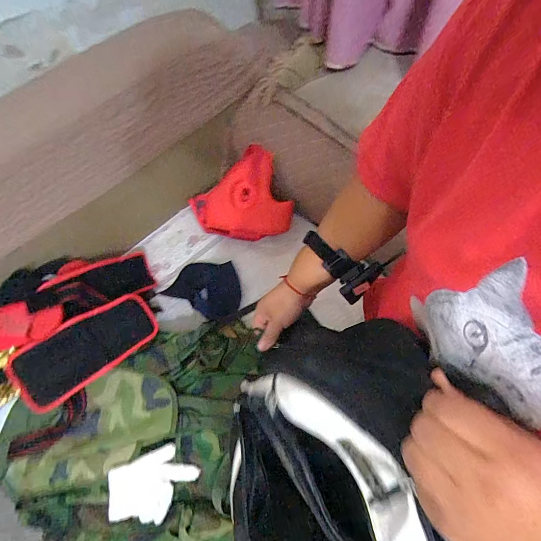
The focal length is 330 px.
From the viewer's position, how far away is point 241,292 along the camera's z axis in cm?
98.5

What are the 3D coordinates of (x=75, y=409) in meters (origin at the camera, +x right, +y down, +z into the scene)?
(-0.460, 0.327, 0.752)

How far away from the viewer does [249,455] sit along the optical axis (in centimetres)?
43.6

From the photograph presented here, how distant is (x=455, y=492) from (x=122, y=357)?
752 mm

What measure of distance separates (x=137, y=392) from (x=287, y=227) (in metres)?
0.61

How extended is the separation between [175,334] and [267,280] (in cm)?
32.9

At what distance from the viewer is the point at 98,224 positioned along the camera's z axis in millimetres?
1034

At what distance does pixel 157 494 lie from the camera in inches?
26.59

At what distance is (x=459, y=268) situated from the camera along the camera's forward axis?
245 mm

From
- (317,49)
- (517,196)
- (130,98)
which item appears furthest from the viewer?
(317,49)

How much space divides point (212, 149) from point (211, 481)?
3.004ft

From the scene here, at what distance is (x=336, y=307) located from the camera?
87.0 cm

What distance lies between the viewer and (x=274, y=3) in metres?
1.09

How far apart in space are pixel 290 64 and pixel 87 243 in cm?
85.8

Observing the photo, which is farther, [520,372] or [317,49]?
[317,49]

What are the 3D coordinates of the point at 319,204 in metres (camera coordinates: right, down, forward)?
(0.149, -0.203, 1.008)

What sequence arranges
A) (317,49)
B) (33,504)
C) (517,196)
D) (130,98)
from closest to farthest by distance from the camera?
(517,196) → (33,504) → (130,98) → (317,49)

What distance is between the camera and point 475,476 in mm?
175

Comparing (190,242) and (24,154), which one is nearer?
(24,154)

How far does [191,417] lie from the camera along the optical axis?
740mm

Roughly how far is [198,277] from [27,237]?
1.595 feet

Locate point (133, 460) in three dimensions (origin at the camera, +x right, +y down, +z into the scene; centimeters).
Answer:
(-30.4, 42.1, 70.6)
